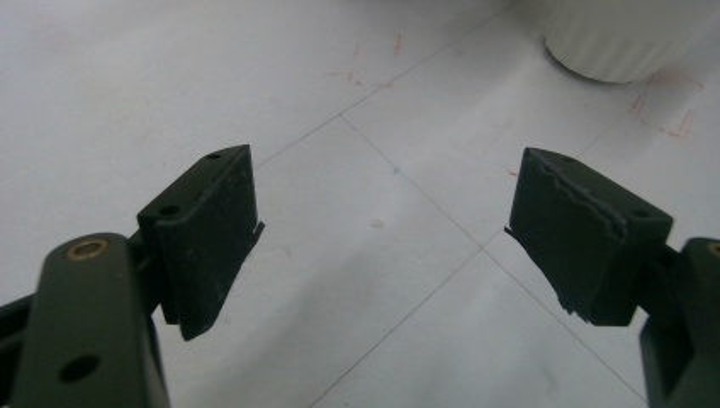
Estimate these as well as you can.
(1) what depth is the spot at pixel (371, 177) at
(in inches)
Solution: 6.5
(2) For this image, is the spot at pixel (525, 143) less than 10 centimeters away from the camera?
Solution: No.
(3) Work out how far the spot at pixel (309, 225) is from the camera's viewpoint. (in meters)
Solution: 0.154
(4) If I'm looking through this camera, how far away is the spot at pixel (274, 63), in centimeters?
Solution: 20.1
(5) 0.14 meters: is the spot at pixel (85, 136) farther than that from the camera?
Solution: Yes.
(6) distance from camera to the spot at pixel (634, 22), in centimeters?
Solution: 15.8
